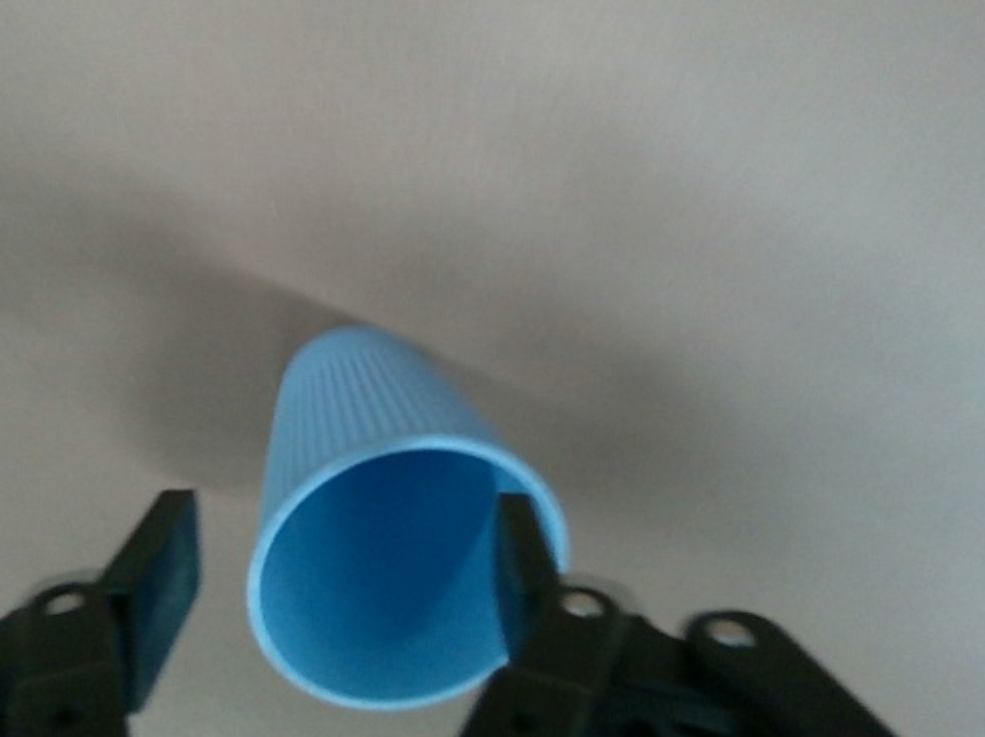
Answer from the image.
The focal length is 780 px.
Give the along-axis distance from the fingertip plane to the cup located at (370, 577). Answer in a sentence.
Measured along the approach axis, the fingertips are short of the cup located at (370, 577) by 0.063 m.
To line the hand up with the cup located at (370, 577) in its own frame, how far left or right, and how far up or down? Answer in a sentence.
Aligning the claw with the cup located at (370, 577) in the gripper frame takes 0.004 m right and 0.036 m down.
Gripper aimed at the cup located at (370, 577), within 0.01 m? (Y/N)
N
